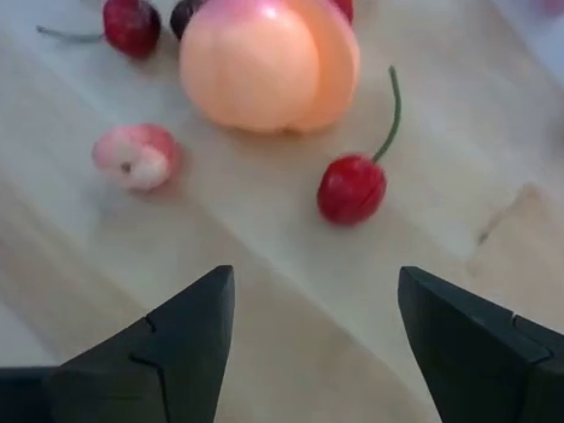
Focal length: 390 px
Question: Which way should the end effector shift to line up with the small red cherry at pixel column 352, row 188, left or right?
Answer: Right

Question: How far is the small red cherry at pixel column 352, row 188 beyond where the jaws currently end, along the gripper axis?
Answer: Around 0.038 metres

